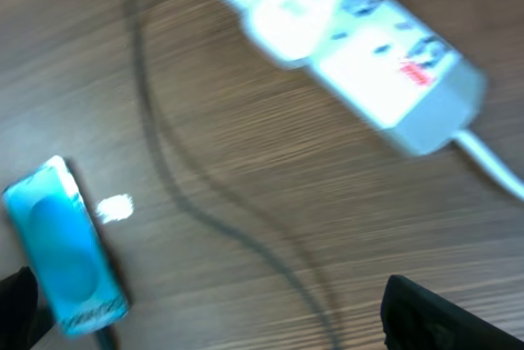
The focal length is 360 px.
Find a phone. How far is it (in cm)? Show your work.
Pixel: (43, 201)
Endpoints: (32, 175), (100, 328)
Apparent span = sqrt((100 - 32)^2 + (328 - 175)^2) = 167 px
Actual span ≈ 14.4 cm
Depth = focal length * actual span / apparent span = 360 * 14.4 / 167 = 31.0 cm
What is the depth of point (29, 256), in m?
0.323
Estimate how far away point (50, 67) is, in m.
0.317
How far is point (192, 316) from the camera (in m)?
0.294
